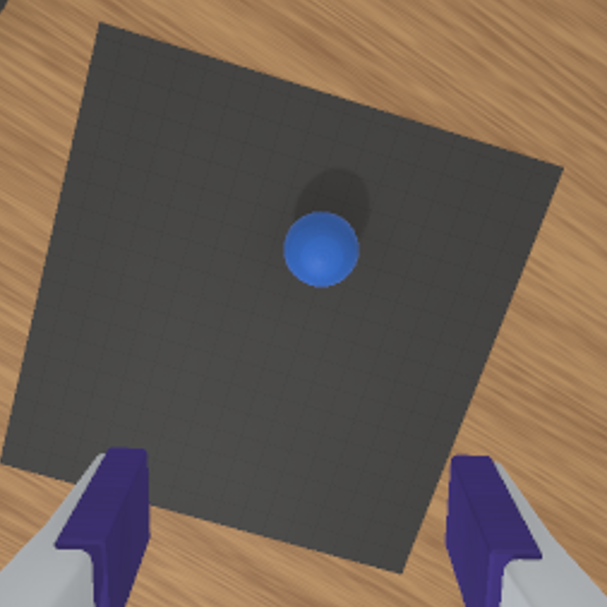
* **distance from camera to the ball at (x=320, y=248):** 331 mm
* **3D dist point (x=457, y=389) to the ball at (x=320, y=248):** 142 mm
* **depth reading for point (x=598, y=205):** 366 mm
